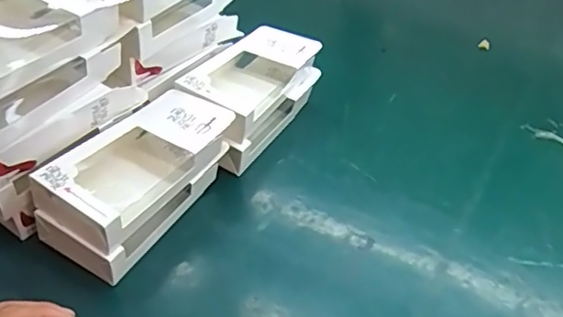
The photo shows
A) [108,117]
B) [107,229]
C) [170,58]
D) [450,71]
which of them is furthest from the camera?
[450,71]

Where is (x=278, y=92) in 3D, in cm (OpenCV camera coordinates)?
(-0.4, -7.7, 64.9)

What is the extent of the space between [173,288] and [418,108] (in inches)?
16.15

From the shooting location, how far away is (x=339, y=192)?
0.619m

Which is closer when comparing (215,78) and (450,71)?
(215,78)

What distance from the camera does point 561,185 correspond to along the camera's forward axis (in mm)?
656

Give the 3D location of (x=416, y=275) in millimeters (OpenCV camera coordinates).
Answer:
(134, 116, 549)

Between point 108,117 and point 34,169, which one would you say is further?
point 108,117

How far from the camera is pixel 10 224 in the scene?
53.3 centimetres

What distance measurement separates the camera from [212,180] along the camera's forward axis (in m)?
0.617

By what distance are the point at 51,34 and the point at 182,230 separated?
22.9cm

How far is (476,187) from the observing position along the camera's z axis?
0.645 metres

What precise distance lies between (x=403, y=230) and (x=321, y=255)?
10.0 centimetres

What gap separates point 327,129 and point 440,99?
180mm

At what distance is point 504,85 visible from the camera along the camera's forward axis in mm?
802

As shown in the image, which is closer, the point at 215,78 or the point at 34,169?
the point at 34,169

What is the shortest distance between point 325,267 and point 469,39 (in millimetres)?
534

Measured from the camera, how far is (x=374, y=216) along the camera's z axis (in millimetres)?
596

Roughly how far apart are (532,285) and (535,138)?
24.1 cm

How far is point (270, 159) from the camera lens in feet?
2.220

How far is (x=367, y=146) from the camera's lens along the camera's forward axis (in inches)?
26.92

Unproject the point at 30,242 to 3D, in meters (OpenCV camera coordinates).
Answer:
(-0.253, 0.085, 0.558)

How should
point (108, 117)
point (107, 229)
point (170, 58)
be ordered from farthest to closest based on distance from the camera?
point (170, 58) → point (108, 117) → point (107, 229)
